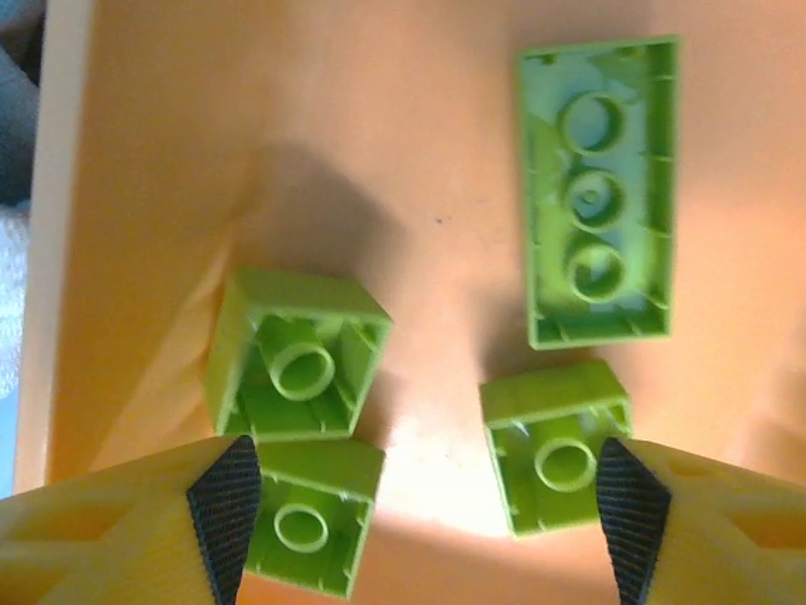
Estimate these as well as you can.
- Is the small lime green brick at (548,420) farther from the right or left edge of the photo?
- left
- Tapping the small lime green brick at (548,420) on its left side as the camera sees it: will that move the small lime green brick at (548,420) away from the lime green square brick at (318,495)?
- yes
